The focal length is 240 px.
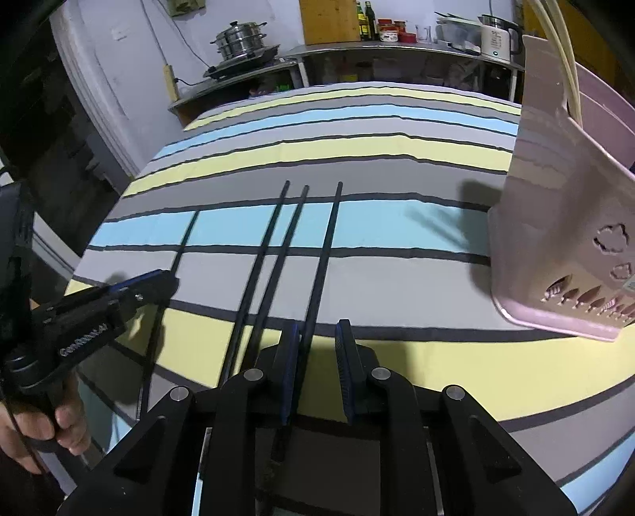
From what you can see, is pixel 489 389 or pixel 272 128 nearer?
pixel 489 389

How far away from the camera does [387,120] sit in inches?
9.82

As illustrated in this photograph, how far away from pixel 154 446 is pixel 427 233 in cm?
17.8

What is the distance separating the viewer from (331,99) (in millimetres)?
325

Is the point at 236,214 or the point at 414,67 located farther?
the point at 414,67

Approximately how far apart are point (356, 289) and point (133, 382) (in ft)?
0.593

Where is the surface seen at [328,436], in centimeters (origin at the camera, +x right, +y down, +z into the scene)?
(0.6, 8.4, 9.9)

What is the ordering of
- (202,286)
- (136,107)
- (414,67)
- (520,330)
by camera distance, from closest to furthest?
(520,330), (202,286), (136,107), (414,67)

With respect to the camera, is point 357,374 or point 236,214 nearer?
point 357,374

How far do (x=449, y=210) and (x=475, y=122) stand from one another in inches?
8.01

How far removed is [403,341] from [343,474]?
7.7 cm

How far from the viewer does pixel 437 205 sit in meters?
0.163

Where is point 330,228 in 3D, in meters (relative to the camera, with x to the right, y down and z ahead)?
(0.011, -0.027, 0.170)

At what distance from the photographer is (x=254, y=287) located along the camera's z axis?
15.6cm

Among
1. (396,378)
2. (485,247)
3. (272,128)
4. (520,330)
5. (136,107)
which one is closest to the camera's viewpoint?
(396,378)

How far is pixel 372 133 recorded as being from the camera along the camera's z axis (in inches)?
9.25

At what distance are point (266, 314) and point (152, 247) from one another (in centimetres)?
16.0

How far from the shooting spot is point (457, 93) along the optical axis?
0.301 metres

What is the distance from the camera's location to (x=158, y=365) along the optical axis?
0.138 metres

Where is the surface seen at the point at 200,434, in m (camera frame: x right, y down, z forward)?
(-0.039, 0.057, 0.061)

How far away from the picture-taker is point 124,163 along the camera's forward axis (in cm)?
92.5

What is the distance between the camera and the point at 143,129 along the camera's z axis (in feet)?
2.784

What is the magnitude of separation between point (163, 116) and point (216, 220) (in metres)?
1.273
